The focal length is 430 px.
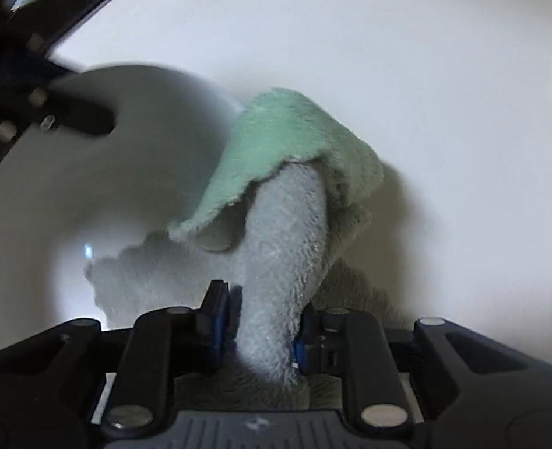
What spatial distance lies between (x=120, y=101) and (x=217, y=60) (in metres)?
0.111

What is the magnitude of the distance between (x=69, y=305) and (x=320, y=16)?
26.3 cm

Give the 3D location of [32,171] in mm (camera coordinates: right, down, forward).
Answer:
(-128, -27, 201)

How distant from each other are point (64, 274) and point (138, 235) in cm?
4.9

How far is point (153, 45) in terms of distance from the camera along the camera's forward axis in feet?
0.996

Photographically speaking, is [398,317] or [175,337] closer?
[175,337]

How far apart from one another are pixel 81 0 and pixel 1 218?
0.254 m

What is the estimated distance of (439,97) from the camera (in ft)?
0.853

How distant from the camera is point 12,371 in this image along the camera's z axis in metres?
0.067

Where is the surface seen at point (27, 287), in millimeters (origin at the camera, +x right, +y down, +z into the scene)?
(-135, 35, 207)

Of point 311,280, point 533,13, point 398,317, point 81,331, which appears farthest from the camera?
point 533,13

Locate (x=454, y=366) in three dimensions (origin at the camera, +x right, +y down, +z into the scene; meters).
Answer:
(0.033, 0.026, 0.072)

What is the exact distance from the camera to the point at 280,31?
29.5cm

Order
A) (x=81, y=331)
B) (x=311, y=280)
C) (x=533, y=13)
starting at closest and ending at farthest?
(x=81, y=331) < (x=311, y=280) < (x=533, y=13)

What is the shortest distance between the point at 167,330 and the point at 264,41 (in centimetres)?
25.7

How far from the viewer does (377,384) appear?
0.225 feet

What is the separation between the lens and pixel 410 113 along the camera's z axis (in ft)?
0.842

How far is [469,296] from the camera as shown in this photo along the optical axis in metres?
0.208

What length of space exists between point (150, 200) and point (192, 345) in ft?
0.470

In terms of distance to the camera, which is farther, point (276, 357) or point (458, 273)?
point (458, 273)

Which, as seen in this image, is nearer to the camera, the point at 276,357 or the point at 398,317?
the point at 276,357

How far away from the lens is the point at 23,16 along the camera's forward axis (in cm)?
33.9

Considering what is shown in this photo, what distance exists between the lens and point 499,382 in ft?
0.209
